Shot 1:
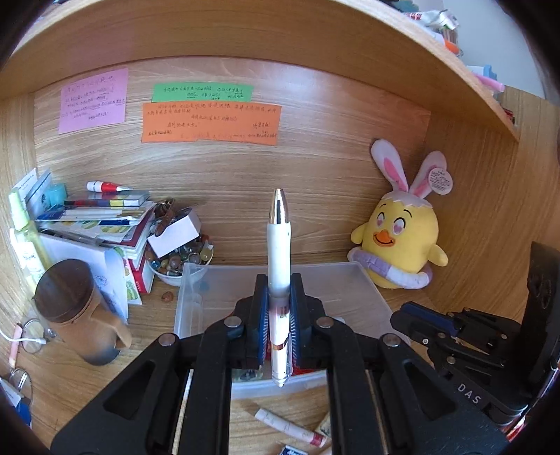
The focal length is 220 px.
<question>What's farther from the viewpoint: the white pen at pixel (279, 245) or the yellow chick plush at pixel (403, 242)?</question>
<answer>yellow chick plush</answer>
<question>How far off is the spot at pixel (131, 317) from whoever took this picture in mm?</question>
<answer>241</answer>
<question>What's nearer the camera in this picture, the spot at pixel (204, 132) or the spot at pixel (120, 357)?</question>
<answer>spot at pixel (120, 357)</answer>
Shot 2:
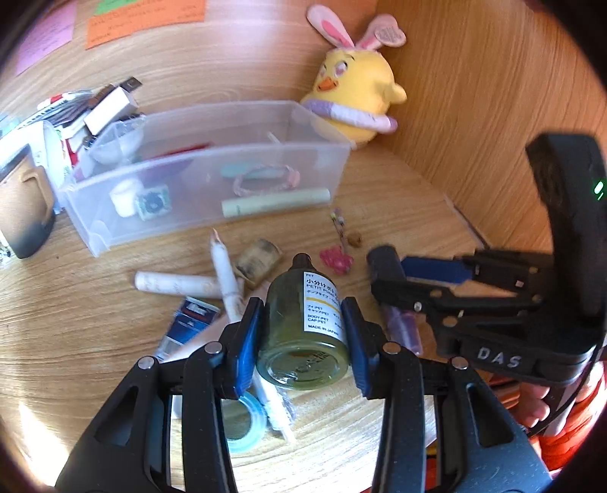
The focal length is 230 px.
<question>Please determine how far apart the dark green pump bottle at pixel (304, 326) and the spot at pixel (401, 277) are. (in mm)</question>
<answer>89</answer>
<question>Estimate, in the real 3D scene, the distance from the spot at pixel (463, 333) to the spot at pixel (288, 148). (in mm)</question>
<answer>165</answer>
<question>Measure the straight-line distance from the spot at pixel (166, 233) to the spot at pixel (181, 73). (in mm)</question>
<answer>292</answer>
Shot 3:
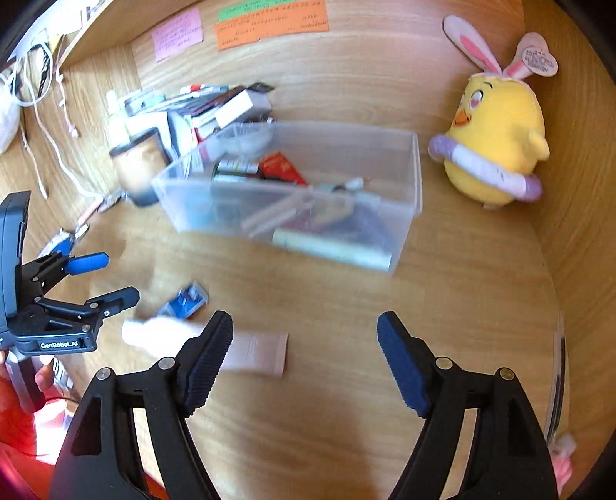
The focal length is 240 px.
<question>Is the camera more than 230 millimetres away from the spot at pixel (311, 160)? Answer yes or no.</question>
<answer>Yes</answer>
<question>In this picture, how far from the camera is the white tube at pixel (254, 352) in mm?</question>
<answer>159</answer>
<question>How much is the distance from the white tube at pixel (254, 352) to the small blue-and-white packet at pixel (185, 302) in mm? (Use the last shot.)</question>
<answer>79</answer>
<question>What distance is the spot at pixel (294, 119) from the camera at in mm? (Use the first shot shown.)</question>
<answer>300</answer>
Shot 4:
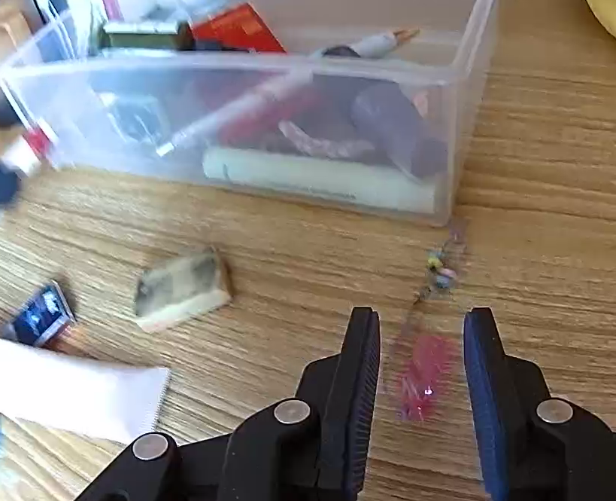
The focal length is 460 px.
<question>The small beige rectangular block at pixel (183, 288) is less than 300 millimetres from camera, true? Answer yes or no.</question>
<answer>Yes</answer>
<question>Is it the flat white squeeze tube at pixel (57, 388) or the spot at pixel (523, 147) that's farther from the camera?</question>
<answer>spot at pixel (523, 147)</answer>
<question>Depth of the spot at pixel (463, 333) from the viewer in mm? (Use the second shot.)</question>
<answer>72</answer>
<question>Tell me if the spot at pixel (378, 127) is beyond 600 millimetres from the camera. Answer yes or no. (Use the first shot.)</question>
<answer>No</answer>
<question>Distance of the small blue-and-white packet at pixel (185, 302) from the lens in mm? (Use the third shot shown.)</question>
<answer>187</answer>
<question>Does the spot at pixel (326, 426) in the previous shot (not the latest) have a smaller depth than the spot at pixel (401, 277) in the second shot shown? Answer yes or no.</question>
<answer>Yes</answer>
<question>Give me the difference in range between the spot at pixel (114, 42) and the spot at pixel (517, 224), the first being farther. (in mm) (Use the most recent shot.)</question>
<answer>50</answer>
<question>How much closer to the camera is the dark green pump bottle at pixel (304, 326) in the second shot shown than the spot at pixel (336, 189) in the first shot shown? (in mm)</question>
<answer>299</answer>
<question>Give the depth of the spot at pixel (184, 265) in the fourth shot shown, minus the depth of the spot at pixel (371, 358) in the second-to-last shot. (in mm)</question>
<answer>33</answer>
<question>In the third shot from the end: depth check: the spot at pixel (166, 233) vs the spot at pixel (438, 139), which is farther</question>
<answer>spot at pixel (438, 139)</answer>
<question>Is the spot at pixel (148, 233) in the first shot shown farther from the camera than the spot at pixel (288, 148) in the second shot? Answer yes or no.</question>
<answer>Yes</answer>
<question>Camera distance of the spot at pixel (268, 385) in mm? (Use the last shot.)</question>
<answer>154</answer>
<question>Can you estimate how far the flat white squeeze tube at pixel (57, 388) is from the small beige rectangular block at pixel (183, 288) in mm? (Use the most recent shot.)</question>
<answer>69</answer>
